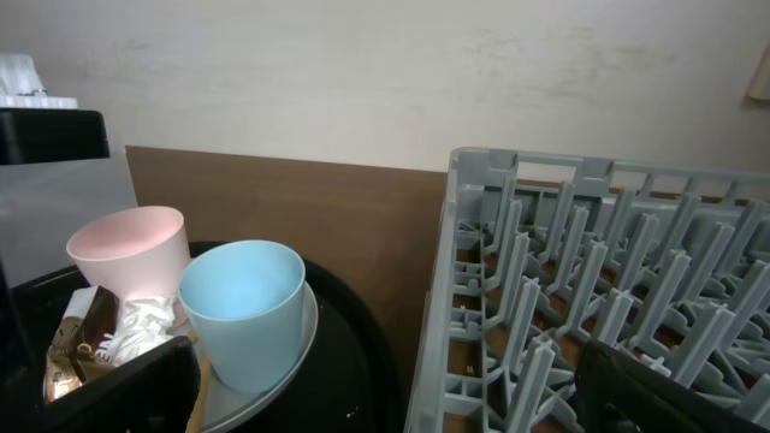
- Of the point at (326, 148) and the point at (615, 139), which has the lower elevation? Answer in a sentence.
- The point at (326, 148) is lower.
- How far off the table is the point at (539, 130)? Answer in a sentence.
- It's 7.6 centimeters up.
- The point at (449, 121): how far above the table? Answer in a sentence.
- It's 8.1 centimeters up.
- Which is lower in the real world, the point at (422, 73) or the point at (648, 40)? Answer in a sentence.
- The point at (422, 73) is lower.
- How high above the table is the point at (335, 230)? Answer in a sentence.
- It's 0.0 centimeters up.
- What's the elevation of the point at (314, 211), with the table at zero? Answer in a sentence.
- It's 0.0 centimeters up.
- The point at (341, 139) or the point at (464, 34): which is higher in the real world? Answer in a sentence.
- The point at (464, 34) is higher.
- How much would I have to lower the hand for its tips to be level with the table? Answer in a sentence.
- I'd estimate 17.3 centimeters.
